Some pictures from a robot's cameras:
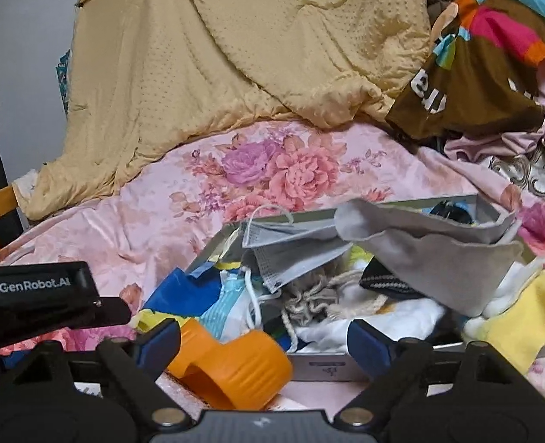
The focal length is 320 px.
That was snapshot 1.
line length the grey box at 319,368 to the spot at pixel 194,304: 0.173 m
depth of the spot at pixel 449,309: 0.176 m
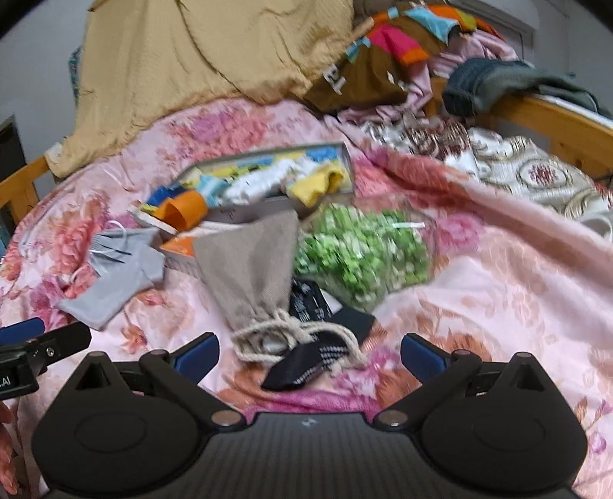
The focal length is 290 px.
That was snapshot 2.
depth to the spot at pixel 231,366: 0.216 m
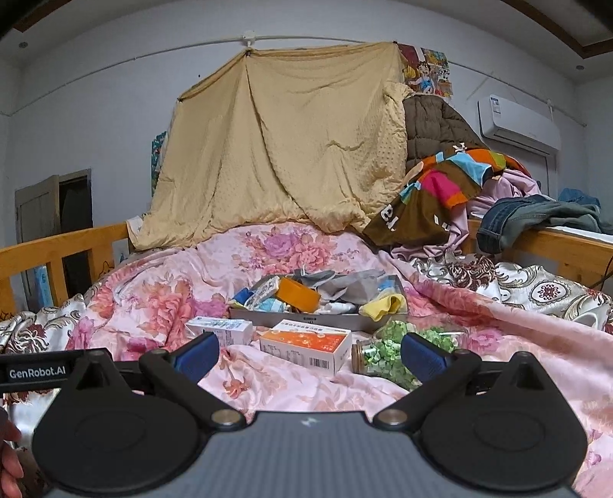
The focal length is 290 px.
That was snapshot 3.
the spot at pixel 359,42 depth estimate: 1.341 m
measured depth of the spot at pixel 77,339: 0.311 m
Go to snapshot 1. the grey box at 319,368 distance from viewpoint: 0.194 m
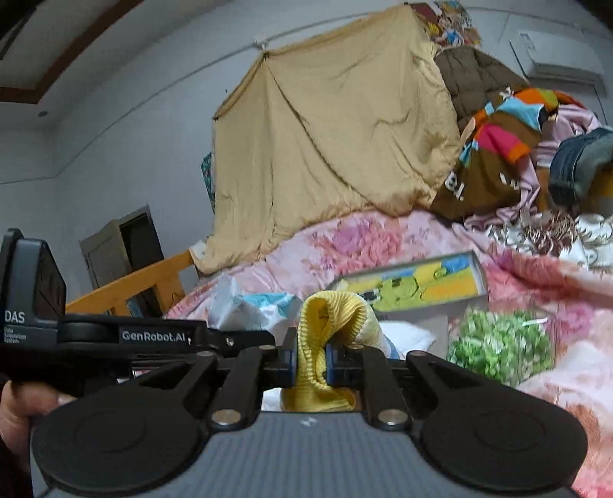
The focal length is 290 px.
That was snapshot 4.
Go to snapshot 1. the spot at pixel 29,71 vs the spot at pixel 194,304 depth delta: 0.687 m
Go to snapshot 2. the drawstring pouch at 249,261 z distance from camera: 0.253 m
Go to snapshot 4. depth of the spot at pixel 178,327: 0.131 m
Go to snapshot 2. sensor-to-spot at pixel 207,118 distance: 0.741 m
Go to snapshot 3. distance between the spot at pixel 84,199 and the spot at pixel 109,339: 1.653 m
